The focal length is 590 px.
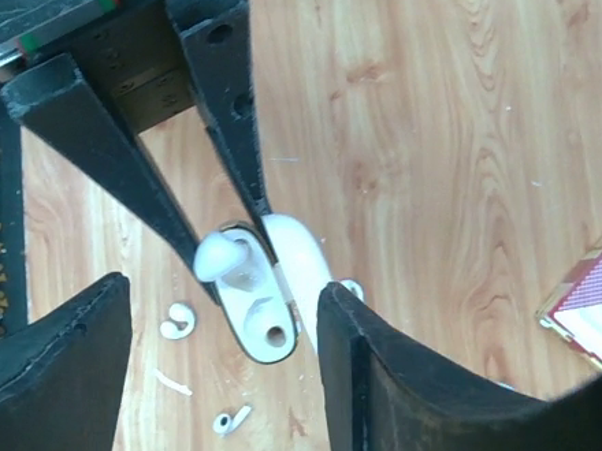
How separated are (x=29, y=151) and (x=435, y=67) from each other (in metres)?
0.338

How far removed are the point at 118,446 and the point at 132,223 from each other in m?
0.173

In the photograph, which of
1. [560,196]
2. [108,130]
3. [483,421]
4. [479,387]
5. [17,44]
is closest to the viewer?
[483,421]

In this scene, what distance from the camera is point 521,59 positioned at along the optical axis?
19.45 inches

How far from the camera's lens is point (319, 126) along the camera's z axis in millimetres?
477

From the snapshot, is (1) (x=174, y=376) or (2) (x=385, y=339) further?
(1) (x=174, y=376)

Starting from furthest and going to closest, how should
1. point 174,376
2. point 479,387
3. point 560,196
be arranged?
point 560,196
point 174,376
point 479,387

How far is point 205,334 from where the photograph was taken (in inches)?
17.89

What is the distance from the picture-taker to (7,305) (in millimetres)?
462

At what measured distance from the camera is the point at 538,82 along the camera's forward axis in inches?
19.41

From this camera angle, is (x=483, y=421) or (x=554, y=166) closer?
(x=483, y=421)

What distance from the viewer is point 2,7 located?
10.0 cm

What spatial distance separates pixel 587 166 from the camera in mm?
489

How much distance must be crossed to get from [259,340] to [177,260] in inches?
10.25

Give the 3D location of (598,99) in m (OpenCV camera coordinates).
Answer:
(0.238, -0.102, 0.495)

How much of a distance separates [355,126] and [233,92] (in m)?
0.306

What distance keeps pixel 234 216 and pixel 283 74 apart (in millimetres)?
124

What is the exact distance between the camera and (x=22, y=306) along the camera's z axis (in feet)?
1.516

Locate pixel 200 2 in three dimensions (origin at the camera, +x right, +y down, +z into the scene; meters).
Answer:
(-0.027, -0.059, 0.152)

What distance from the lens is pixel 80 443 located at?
0.335 ft

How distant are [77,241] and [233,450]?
204 millimetres

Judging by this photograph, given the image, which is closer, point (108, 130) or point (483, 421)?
point (483, 421)

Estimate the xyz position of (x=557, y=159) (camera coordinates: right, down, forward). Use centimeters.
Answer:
(20.3, -5.3, 48.7)
